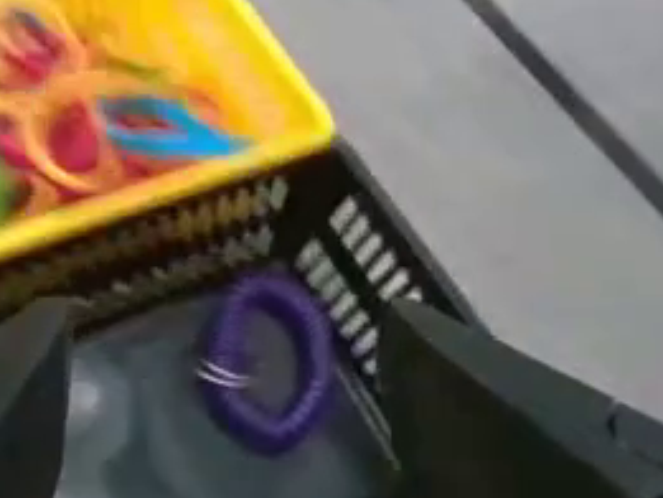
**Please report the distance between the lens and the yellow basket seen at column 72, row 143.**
Roughly 243 millimetres.

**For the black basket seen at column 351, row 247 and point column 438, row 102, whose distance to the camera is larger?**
Point column 438, row 102.

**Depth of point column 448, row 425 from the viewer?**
92 millimetres, roughly.

